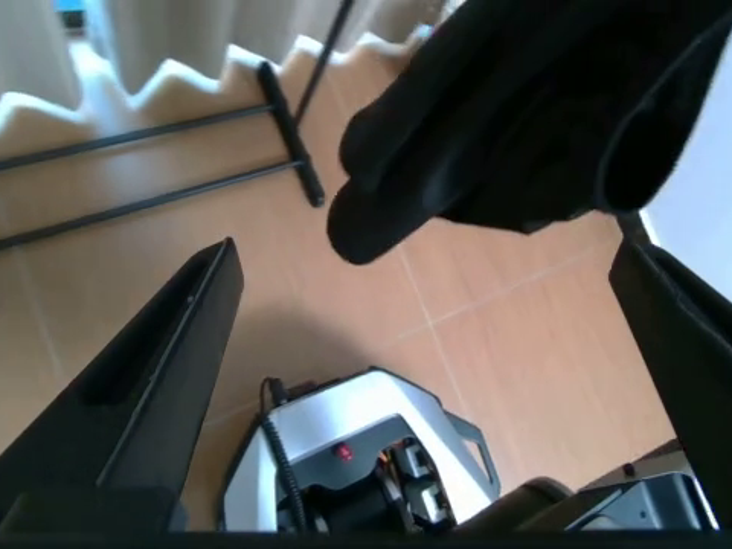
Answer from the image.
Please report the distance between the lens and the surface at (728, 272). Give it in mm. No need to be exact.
Estimated at 1417 millimeters.
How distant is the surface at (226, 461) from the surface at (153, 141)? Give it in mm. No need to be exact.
I get 751 millimeters.
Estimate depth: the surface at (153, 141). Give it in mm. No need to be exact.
1196 millimeters, roughly.
